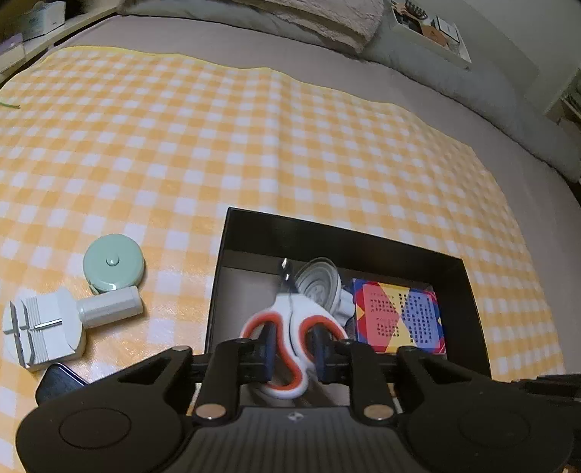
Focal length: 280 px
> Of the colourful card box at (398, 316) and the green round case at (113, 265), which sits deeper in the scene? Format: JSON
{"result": "colourful card box"}
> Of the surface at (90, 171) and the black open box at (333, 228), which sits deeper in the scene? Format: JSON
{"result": "surface at (90, 171)"}
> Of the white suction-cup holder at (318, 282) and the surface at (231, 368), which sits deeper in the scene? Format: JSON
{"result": "white suction-cup holder at (318, 282)"}
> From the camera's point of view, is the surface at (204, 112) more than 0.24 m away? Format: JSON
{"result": true}
